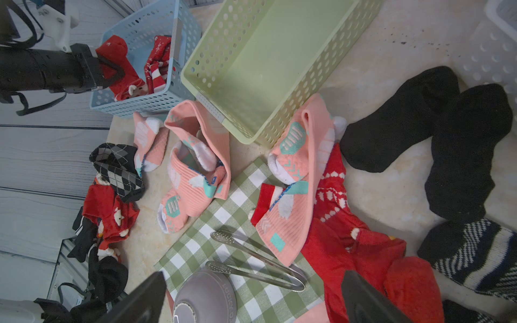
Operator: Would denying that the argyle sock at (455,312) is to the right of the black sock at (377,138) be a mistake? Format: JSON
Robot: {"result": "yes"}
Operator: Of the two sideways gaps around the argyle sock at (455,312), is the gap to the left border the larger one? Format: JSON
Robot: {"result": "yes"}
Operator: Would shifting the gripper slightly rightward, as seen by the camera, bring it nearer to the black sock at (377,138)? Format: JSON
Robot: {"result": "yes"}
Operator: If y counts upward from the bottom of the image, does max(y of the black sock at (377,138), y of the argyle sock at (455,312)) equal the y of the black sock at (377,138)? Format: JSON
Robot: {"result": "yes"}
